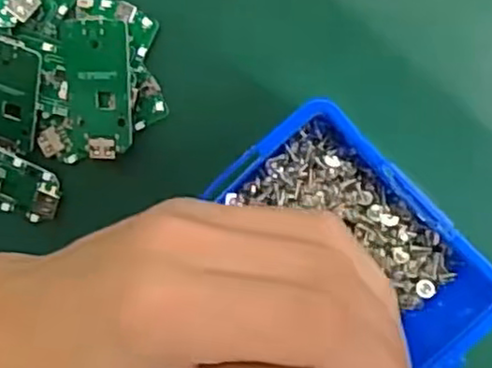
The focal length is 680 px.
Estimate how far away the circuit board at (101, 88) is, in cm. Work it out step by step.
Edge pixels: (92, 17), (103, 159)
Real size ~ 6.4 cm
Apparent size = sqrt((103 - 92)**2 + (159 - 17)**2) = 142 px
Distance from the camera = focal length * real size / apparent size = 680 * 6.4 / 142 = 30.6 cm
